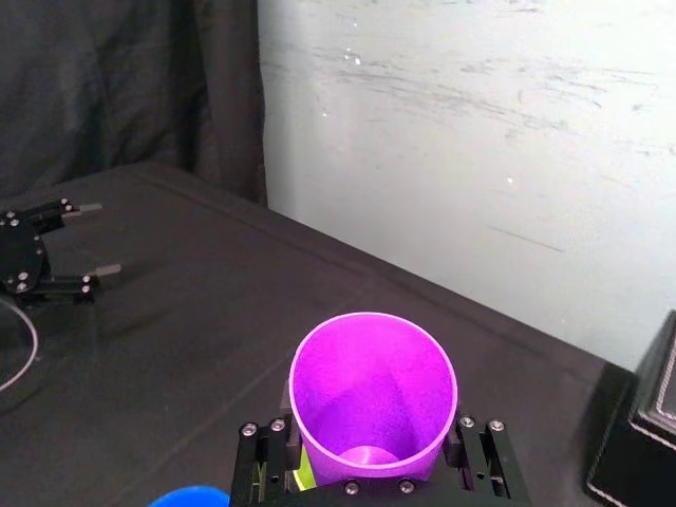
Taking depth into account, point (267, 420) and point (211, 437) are 1.8 inches apart.
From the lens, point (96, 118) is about 28.2 inches away.
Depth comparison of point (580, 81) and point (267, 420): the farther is point (580, 81).
